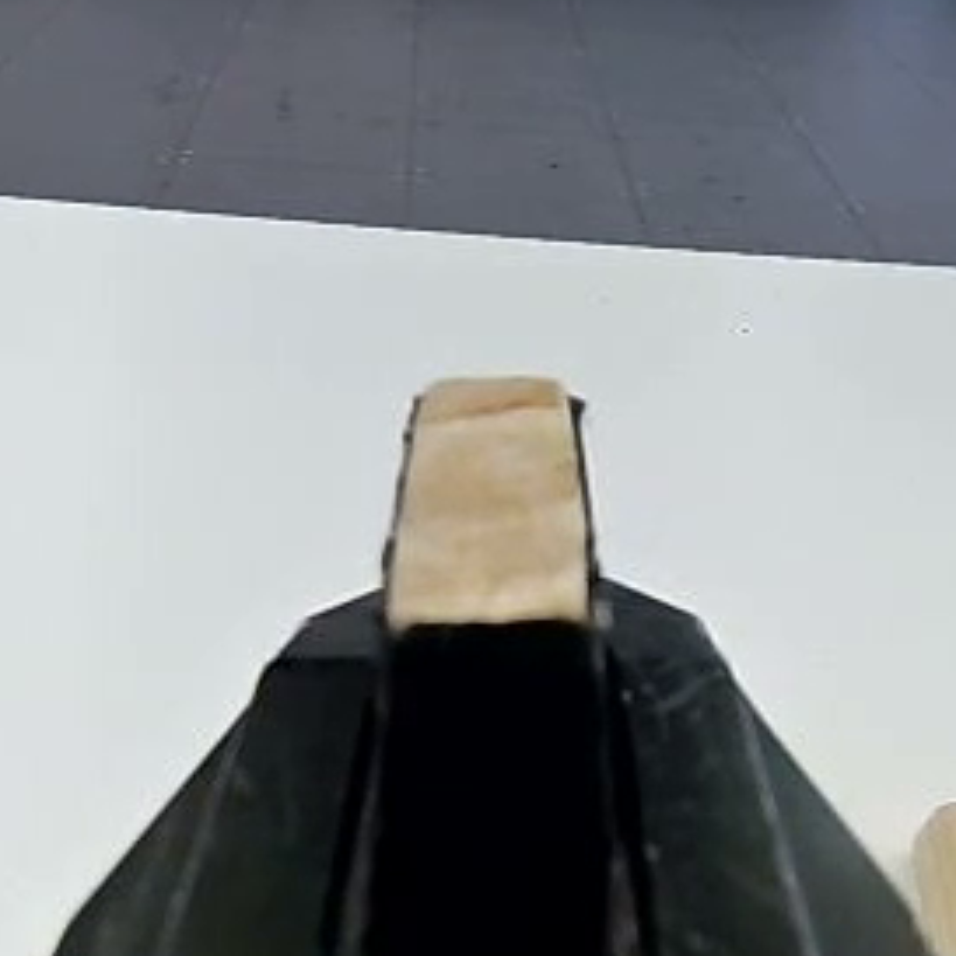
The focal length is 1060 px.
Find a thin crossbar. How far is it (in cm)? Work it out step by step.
Pixel: (492, 485)
Edges: (396, 509), (585, 498)
Size in pixels = √((585 - 396)² + (509 - 498)²) = 189 px
Real size ≈ 1.3 cm
Depth = focal length × real size / size in pixels = 1060 × 1.3 / 189 = 7.3 cm
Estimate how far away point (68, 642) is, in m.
0.238
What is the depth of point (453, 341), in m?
0.349
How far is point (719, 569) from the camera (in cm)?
27.7
